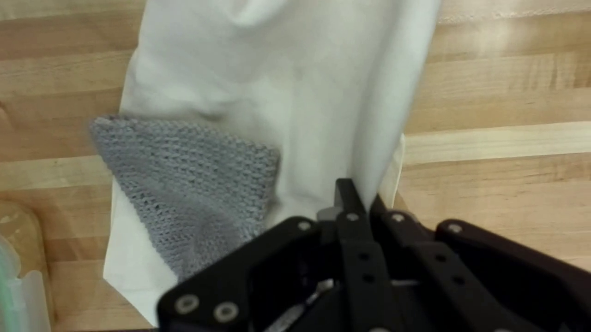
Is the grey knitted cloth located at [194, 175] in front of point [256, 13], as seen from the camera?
No.
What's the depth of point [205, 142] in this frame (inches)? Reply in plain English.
In camera coordinates, point [205, 142] has a depth of 9.1 inches.
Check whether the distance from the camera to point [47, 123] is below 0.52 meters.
Yes.
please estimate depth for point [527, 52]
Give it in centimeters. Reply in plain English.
Relative to the camera, point [527, 52] sits at a depth of 24.2 centimeters.
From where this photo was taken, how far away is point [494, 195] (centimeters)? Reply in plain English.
From where the picture was taken, point [494, 195] is about 28.8 centimeters away.
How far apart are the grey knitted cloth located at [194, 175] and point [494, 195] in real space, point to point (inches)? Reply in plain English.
Between the grey knitted cloth located at [194, 175] and point [494, 195], the distance is 9.7 inches.
